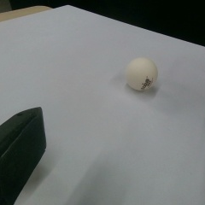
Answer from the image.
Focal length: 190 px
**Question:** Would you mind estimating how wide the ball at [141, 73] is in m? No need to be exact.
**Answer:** The estimated width of the ball at [141, 73] is 0.04 meters.

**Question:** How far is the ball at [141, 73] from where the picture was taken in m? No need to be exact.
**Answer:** From the viewpoint of this photo, the ball at [141, 73] is 0.21 meters away.

